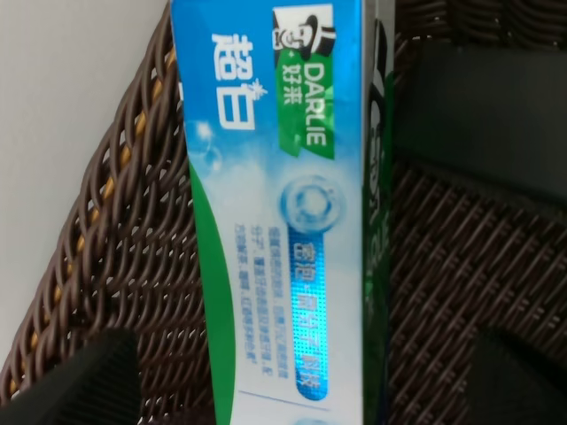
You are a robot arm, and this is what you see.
The distance from the camera to the point at [415, 203] minus the distance to the blue-green toothpaste box at pixel [283, 203] comes out to 10.1 cm.
From the lens, the point at [291, 342] is about 13.3 cm away.
Going straight from the blue-green toothpaste box at pixel [283, 203] to the dark olive-brown basket at pixel [115, 249] covers 8.5 cm.
Along the camera's viewing axis, the dark olive-brown basket at pixel [115, 249] is 18.2 cm out.
Of the point at [283, 135] and the point at [76, 261], the one nearer the lens is the point at [283, 135].
The z-distance from the camera to the point at [182, 149] is 17.4 cm.
In camera coordinates, the point at [495, 169] has a depth of 14.1 cm.
Along the camera's viewing axis, the point at [31, 369] is 19.3 cm out.
